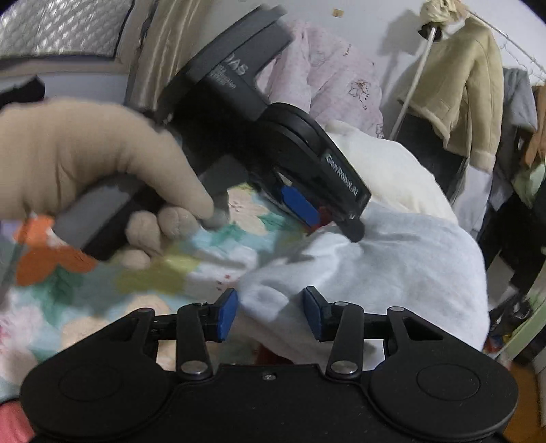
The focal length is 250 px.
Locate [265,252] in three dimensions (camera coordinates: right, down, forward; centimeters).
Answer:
(-0.3, 2.5, 41.2)

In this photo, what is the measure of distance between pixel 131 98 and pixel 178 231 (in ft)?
4.869

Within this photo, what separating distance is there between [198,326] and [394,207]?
0.376 m

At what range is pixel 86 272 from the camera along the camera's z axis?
248 mm

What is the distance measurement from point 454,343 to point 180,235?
125 mm

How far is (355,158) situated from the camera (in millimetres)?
421

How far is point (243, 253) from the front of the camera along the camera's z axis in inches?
15.38

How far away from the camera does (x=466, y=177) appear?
826 millimetres

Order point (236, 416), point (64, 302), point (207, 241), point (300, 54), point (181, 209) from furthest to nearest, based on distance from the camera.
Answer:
point (300, 54) > point (207, 241) > point (64, 302) > point (181, 209) > point (236, 416)

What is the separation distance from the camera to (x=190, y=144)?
0.123 meters

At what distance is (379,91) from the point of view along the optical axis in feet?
2.921

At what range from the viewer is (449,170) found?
2.809 ft

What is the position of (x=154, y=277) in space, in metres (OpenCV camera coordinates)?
(-0.139, 0.049, 0.289)

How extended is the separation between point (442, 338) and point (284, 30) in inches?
6.27

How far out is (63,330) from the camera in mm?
181

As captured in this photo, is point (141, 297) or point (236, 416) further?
point (141, 297)

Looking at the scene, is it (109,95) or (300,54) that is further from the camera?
(109,95)

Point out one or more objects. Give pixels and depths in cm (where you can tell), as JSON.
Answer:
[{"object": "garment", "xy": [392, 269]}, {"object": "bedspread", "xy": [143, 279], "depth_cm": 27.9}]
